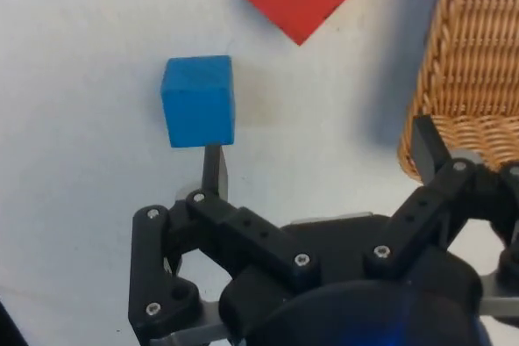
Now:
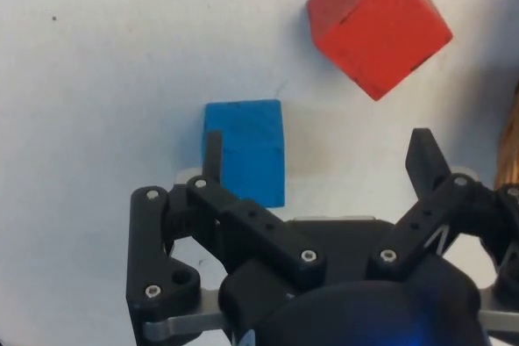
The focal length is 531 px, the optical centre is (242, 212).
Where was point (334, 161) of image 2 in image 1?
[280, 112]
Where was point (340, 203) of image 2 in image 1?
[289, 153]
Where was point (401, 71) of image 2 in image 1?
[317, 19]
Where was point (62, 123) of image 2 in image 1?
[48, 76]
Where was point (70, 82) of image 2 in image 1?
[55, 39]
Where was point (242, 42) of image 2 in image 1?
[196, 3]
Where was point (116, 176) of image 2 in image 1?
[95, 125]
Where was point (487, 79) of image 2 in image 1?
[401, 37]
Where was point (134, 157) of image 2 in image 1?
[110, 108]
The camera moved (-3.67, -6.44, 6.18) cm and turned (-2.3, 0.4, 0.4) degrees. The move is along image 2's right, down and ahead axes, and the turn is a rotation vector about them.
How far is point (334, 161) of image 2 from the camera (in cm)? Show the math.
In image 1: (280, 112)
Lens distortion: small
With the camera's turn undone = (280, 112) rotated by (2.3, -0.4, -0.4) degrees = (276, 90)
Parallax in y = 90 − 161 = -71 px
Pixels from centre = 90 − 212 = -122 px
Depth = (focal length × move down − pixels from centre × move ahead) ÷ parallax = (531 × (-6.44) − (-122) × 6.18) ÷ (-71) = (-3419.64 − (-753.96)) ÷ (-71) = -2665.68 ÷ (-71) = 37.5 cm
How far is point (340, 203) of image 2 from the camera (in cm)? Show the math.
In image 1: (289, 153)
Lens distortion: small
With the camera's turn undone = (289, 153) rotated by (2.3, -0.4, -0.4) degrees = (285, 131)
Parallax in y = 131 − 203 = -72 px
Pixels from centre = 131 − 212 = -81 px
Depth = (focal length × move down − pixels from centre × move ahead) ÷ parallax = (531 × (-6.44) − (-81) × 6.18) ÷ (-72) = (-3419.64 − (-500.58)) ÷ (-72) = -2919.06 ÷ (-72) = 40.5 cm
